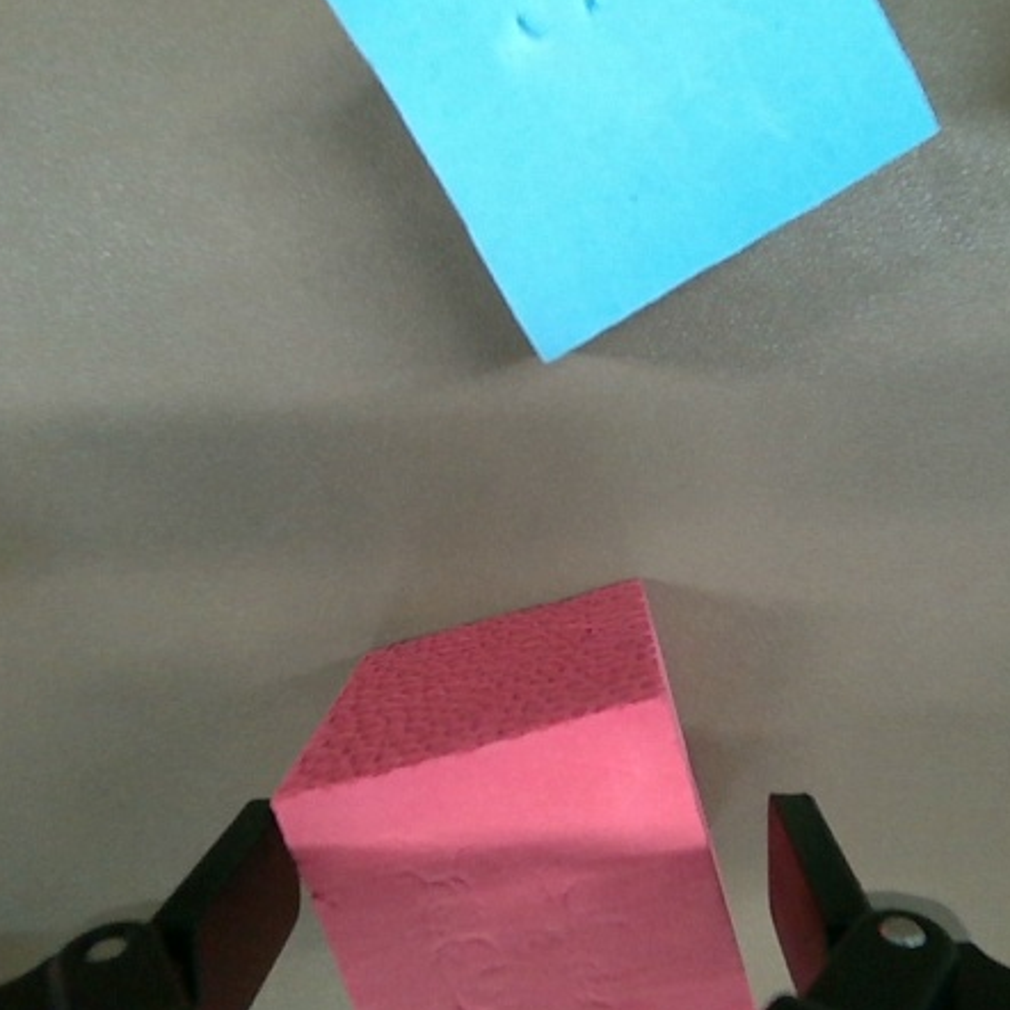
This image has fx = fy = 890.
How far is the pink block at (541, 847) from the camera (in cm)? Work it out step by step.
Real size ≈ 5.9 cm
Endpoints: (317, 907), (699, 806)
Apparent size = √((699 − 317)² + (907 − 806)²) = 395 px
Distance from the camera = focal length × real size ÷ apparent size = 890 × 5.9 ÷ 395 = 13.3 cm
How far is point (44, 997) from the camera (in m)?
0.10
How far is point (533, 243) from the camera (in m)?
0.11
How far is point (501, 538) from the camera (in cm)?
17.8
